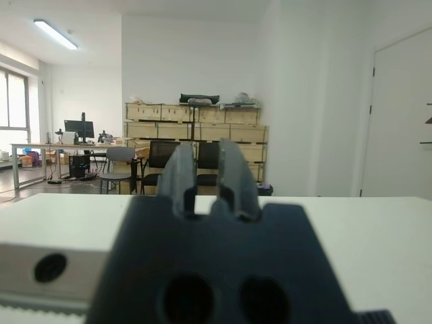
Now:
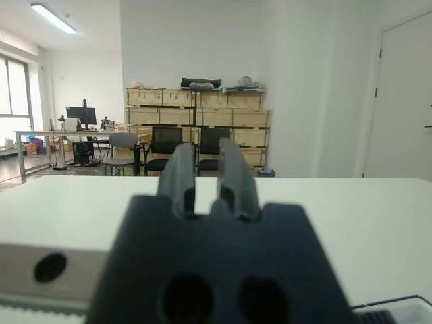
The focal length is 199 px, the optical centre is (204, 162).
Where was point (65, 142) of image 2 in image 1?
[62, 155]
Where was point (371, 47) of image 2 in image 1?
[364, 66]
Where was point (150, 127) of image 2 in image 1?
[148, 142]
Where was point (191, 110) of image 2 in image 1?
[189, 125]
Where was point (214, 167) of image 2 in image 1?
[211, 181]
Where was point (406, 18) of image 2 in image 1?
[398, 38]
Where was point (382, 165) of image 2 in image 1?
[379, 181]
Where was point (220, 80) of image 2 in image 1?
[218, 96]
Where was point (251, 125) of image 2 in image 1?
[248, 140]
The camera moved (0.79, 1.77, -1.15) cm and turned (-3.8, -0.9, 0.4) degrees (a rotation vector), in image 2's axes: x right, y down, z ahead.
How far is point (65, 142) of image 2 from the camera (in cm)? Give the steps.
In image 1: (62, 155)
Lens distortion: small
With the camera's turn undone = (62, 155) rotated by (3.8, 0.9, -0.4) degrees = (66, 143)
Parallax in x = 66 − 65 = 1 px, too small to triangulate
Estimated depth ≈ 350.1 cm
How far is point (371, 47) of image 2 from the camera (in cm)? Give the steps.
In image 1: (364, 66)
Lens distortion: small
With the camera's turn undone = (364, 66) rotated by (3.8, 0.9, -0.4) degrees = (374, 47)
Parallax in x = 374 − 371 = 3 px, too small to triangulate
Estimated depth ≈ 222.6 cm
